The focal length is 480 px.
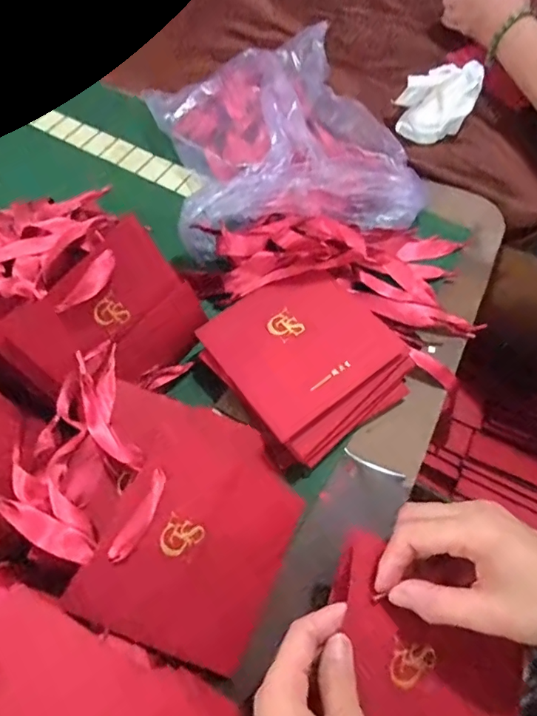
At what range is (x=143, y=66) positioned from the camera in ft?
3.520

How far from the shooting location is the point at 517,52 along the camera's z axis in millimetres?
622

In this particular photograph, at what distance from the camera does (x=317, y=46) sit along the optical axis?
2.077 ft

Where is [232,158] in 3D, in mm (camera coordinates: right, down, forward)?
(-42, -235, 569)

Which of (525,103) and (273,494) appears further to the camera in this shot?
(525,103)

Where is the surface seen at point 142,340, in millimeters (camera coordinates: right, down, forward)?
(-113, -16, 430)

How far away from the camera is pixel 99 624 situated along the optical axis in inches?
12.28

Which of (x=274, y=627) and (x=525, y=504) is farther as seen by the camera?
(x=525, y=504)

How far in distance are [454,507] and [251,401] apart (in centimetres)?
18.4

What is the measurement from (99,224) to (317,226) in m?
0.216

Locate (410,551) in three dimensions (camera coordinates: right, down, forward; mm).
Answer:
(87, 118, 294)

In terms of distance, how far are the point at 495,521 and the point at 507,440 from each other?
0.469 meters

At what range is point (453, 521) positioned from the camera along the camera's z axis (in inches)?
11.45

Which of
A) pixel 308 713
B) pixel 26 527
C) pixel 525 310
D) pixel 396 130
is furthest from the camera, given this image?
pixel 525 310

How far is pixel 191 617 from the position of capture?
341 millimetres

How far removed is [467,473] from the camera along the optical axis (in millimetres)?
666

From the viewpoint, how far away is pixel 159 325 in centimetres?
43.6

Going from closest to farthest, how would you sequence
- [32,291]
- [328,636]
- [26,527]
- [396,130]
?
[328,636] → [26,527] → [32,291] → [396,130]

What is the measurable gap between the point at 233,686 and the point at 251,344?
0.858ft

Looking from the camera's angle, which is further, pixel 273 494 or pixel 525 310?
pixel 525 310

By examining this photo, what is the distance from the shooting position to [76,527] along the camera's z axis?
12.73 inches

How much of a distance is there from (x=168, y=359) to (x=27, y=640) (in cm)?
23.7

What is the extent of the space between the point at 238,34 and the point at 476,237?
55.7cm
